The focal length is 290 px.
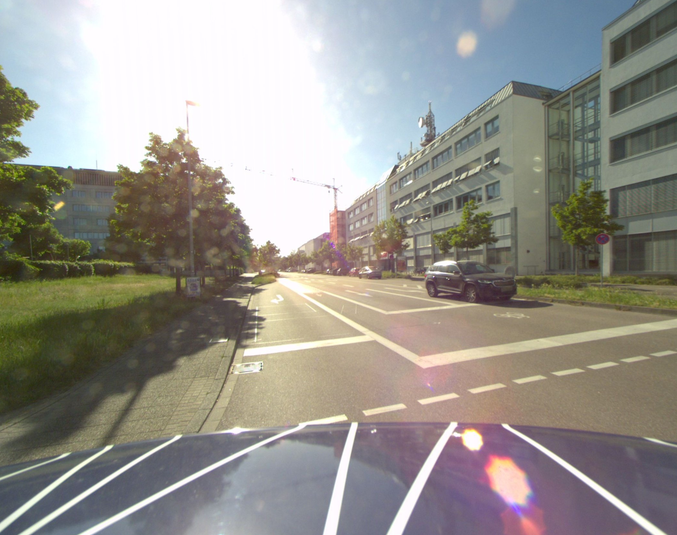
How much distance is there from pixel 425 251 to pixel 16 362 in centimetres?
4524

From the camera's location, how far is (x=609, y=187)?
67.9ft

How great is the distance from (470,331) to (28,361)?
860 centimetres

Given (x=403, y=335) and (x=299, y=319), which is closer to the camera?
(x=403, y=335)

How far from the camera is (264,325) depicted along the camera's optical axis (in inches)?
369

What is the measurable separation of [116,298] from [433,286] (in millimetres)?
18244

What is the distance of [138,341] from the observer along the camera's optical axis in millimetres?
6977

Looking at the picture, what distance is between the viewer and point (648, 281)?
1563 centimetres

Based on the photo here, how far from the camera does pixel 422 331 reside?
7.48m

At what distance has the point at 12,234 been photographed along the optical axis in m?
28.8

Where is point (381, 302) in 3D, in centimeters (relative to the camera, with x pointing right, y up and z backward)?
(207, -164, -1348)

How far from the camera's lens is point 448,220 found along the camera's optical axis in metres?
39.5

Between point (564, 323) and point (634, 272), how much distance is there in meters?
19.0

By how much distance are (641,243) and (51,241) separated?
2179 inches

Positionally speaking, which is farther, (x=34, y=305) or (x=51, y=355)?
(x=34, y=305)

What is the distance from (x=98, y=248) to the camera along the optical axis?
83.4 meters

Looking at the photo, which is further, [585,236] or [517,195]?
[517,195]

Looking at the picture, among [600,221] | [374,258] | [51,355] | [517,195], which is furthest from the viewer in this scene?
[374,258]

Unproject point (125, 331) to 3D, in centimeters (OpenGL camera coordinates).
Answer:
(-496, -150, -715)

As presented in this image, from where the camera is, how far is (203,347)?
6528 mm

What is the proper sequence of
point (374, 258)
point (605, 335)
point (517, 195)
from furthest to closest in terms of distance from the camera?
point (374, 258) > point (517, 195) > point (605, 335)

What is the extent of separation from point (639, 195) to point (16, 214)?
3662 cm

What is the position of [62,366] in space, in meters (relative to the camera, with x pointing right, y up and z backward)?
(-4.43, -1.61, -4.98)
